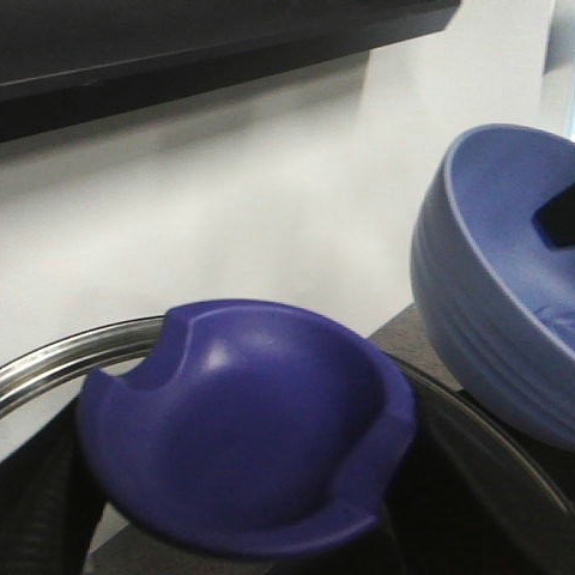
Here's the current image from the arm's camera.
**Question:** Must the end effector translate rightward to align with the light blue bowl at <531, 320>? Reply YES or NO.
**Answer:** YES

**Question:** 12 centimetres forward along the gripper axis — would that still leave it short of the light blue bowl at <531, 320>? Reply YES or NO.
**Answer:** NO

